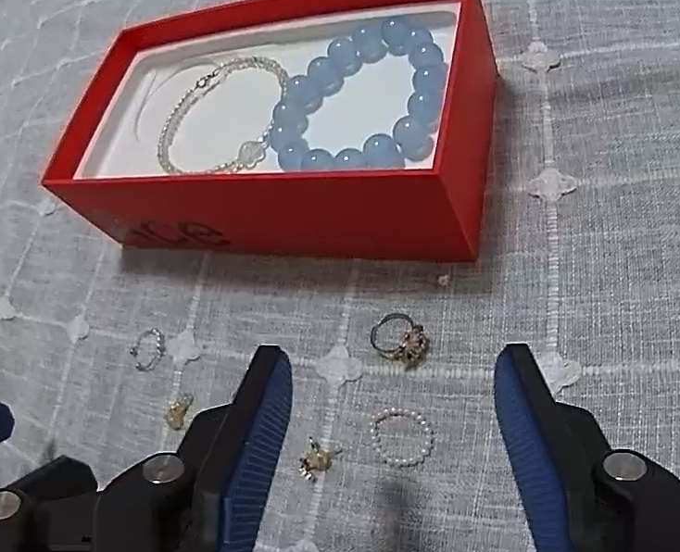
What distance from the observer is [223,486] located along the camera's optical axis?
0.251 feet

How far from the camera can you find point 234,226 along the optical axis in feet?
0.701

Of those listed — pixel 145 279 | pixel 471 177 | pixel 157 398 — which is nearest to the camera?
pixel 471 177

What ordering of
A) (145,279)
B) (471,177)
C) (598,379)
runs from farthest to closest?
(145,279) > (471,177) > (598,379)

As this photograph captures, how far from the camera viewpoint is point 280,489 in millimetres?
189

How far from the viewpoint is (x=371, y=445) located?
18.3 cm

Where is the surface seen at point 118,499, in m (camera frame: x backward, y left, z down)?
(-0.073, 0.032, 0.032)

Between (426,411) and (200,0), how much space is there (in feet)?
1.009

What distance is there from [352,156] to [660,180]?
0.355ft

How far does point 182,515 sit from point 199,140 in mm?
178

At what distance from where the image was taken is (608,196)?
0.182 m

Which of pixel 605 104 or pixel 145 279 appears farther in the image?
pixel 145 279

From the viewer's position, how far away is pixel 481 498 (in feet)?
0.526

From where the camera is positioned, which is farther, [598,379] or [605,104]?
[605,104]

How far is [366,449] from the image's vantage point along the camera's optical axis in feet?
0.601

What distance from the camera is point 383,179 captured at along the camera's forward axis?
0.157m

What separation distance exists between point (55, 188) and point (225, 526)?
0.660 feet

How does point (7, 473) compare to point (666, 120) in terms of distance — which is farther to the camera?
point (7, 473)

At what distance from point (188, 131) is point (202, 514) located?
19.0 cm

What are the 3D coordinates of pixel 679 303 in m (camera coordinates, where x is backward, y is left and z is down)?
(-0.157, -0.106, 0.011)

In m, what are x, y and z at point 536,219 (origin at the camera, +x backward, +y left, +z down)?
(-0.191, -0.069, -0.019)

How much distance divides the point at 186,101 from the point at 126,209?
56 mm

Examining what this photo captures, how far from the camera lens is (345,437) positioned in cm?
18.8
